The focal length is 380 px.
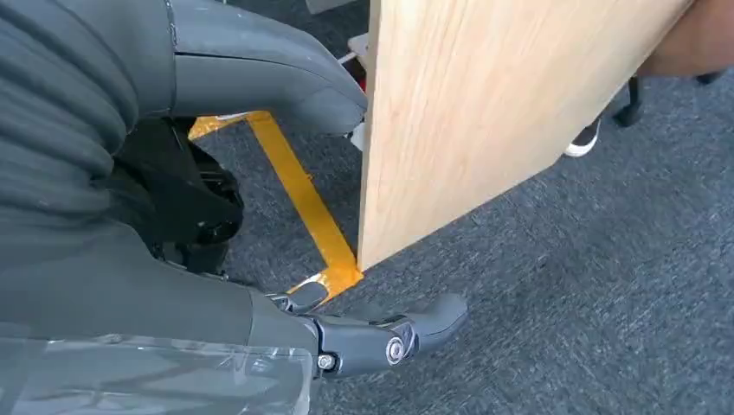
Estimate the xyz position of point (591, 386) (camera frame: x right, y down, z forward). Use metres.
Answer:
(0.419, 0.331, 0.694)

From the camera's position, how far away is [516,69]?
0.438 metres

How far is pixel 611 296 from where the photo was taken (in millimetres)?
773

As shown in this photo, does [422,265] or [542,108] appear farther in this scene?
[422,265]

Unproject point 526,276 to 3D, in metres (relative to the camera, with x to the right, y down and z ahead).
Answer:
(0.335, 0.139, 0.788)

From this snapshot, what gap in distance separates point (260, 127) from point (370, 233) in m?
0.483

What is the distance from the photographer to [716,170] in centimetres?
94.1

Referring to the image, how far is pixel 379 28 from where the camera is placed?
0.282 metres

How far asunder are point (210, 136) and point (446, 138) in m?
0.656

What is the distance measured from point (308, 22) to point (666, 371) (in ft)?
3.956

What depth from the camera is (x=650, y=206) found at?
2.890 ft

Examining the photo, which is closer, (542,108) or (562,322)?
(542,108)

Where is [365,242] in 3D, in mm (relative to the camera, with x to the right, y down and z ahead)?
(-3, 56, 653)

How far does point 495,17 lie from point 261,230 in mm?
624

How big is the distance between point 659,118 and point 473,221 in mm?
650

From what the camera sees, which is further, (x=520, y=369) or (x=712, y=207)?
(x=712, y=207)

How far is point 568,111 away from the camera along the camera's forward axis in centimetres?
65.6

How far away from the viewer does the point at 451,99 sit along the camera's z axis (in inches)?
16.50

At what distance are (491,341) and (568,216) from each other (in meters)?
0.352

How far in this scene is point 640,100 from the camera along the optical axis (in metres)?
0.941

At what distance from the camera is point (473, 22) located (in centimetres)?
33.0
